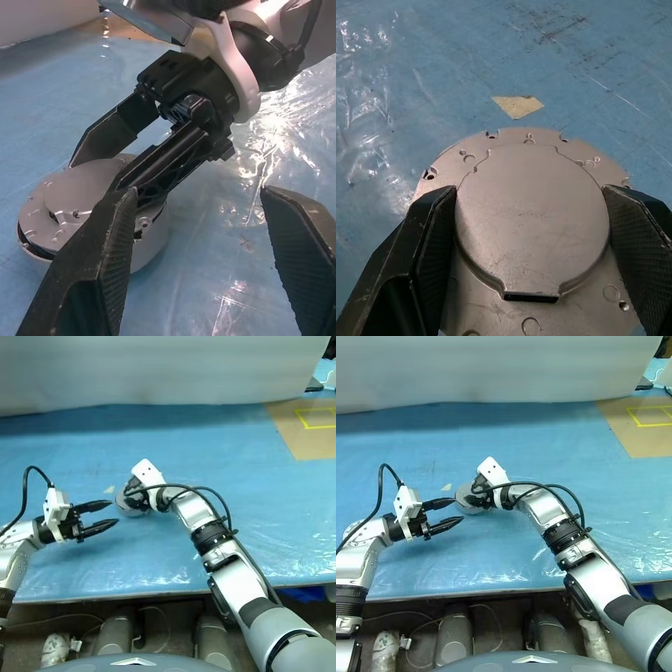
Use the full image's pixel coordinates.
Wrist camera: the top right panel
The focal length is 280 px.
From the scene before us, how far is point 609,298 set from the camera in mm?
82

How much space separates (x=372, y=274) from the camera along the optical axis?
0.060 metres

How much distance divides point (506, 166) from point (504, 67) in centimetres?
14.0

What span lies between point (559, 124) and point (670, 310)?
0.445ft

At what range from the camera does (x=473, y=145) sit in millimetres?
120

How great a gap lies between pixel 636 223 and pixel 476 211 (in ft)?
0.162

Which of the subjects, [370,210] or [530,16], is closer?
[370,210]

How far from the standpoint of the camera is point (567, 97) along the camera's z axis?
0.651 ft

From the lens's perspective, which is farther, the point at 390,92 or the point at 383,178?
the point at 390,92

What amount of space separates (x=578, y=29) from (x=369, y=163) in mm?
207

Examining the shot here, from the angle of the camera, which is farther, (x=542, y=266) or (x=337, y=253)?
(x=337, y=253)

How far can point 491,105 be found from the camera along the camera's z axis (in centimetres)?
19.7

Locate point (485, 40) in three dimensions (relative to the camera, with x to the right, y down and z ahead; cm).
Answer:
(-1.7, -11.3, 24.4)

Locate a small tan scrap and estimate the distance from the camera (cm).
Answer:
[517, 105], 19.6 cm

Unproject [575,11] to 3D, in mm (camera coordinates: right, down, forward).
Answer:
(68, -150, 265)

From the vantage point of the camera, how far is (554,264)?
0.268 feet

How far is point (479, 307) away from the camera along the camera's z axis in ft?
0.259

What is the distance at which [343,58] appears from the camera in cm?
23.7
